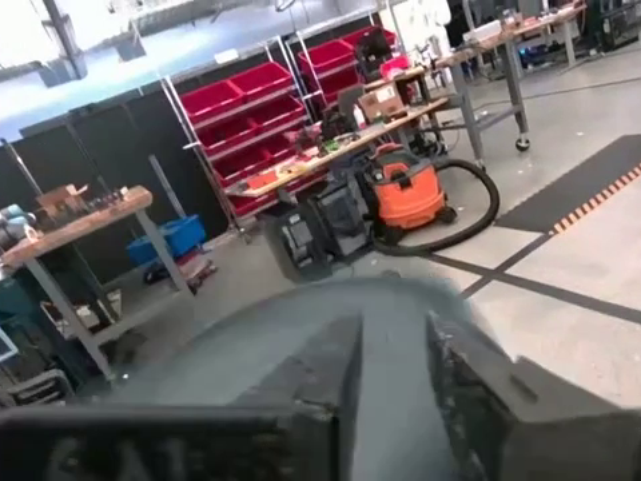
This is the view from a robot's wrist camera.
(1) the camera and the surface at x=159, y=283 less than 1.5 m apart? (Y/N)
Solution: N.
(2) Would you say the surface at x=23, y=84 is behind the surface at x=500, y=215, depth-wise, from the camera's view? (Y/N)
Solution: Y.
(3) What depth does the camera see the surface at x=309, y=95 at? Use m.
Solution: 4.35 m.
(4) Which is farther out, the surface at x=211, y=318 or the surface at x=72, y=328?
Solution: The surface at x=211, y=318.
(5) Work out how far the surface at x=245, y=152 is from the camera's viewpoint. Use m.
Solution: 4.18 m.
